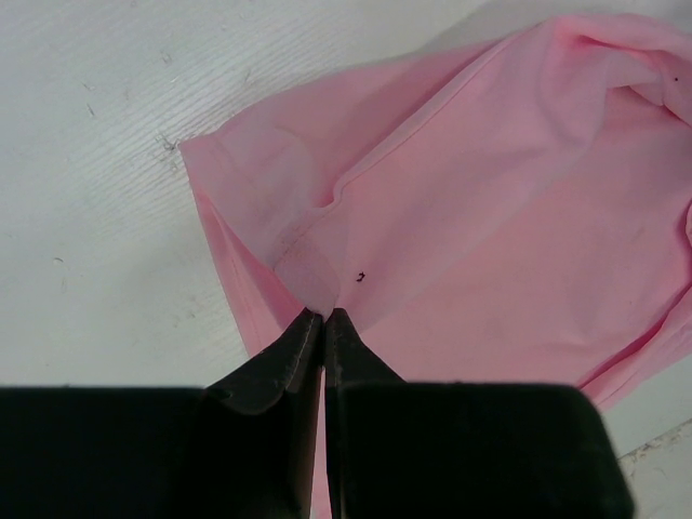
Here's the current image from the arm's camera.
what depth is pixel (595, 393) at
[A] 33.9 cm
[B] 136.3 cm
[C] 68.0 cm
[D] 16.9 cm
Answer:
[A]
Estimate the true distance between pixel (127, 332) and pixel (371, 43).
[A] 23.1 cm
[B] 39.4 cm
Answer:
[A]
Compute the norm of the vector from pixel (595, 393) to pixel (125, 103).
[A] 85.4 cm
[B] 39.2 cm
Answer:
[B]
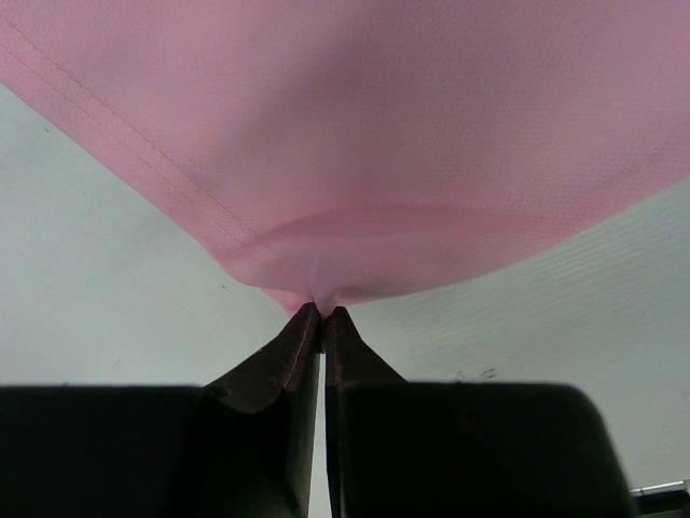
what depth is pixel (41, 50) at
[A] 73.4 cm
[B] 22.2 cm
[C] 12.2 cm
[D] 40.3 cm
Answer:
[C]
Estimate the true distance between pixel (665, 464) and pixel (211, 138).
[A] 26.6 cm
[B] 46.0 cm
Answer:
[A]
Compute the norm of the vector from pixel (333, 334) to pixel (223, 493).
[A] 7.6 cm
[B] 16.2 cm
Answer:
[A]
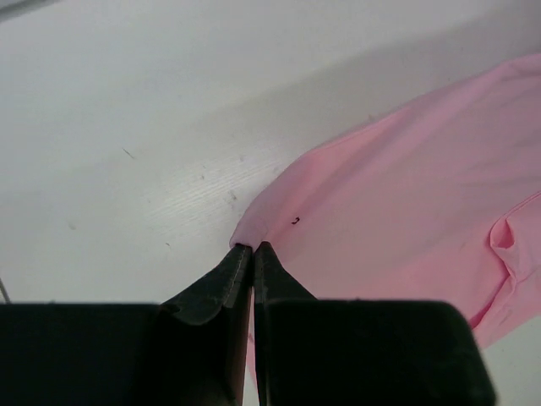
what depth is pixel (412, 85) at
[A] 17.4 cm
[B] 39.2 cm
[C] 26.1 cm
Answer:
[B]
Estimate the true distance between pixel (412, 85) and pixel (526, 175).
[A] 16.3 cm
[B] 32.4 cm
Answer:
[A]
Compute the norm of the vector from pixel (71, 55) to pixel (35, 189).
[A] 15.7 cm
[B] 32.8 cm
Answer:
[A]
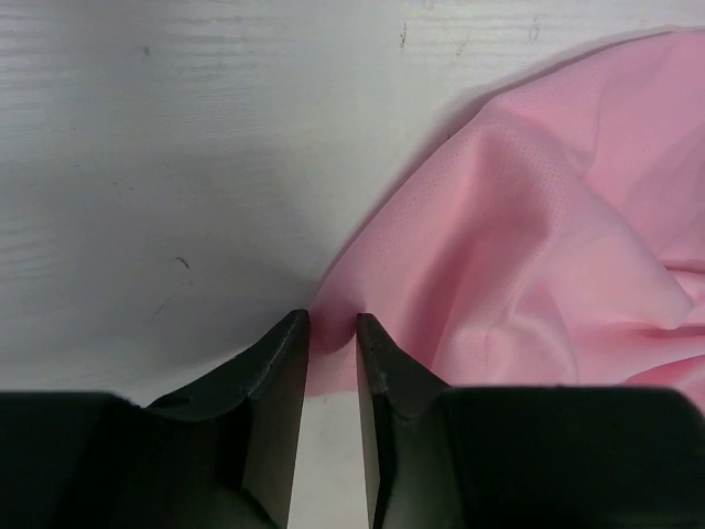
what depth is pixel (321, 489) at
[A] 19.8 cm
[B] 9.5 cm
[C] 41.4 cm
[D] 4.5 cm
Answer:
[A]
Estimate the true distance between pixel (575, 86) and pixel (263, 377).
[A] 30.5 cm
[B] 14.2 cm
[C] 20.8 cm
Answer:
[B]
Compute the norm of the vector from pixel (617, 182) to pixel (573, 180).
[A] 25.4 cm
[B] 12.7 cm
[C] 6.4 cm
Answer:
[C]
